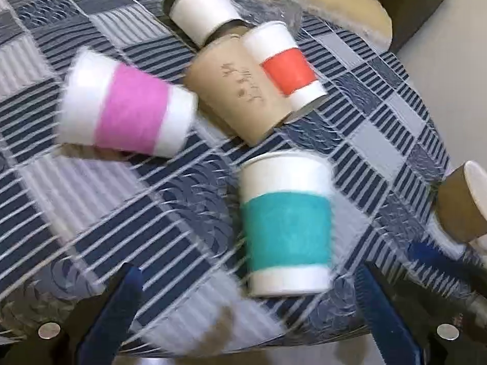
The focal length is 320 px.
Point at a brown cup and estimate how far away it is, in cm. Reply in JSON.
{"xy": [224, 75], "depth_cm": 25.3}
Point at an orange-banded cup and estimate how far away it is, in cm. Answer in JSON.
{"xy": [270, 42], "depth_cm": 29.1}
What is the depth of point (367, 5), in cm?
81.8
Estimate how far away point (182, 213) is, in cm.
23.4
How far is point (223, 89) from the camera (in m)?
0.256
